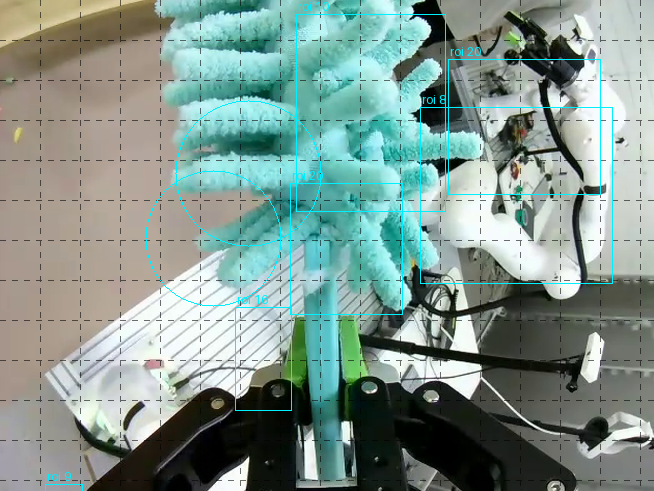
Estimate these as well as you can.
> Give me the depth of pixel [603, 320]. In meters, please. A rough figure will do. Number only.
2.8
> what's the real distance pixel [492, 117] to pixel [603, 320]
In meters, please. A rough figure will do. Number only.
2.4
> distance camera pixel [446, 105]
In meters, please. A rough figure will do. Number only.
2.4
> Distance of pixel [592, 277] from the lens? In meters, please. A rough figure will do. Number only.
3.3
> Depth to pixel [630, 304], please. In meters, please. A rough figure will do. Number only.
2.7
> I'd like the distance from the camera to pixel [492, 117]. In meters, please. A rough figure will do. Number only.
1.8
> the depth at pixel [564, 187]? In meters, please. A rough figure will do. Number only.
2.6
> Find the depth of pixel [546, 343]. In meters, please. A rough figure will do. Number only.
2.9
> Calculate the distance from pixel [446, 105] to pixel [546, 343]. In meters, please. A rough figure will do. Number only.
2.3
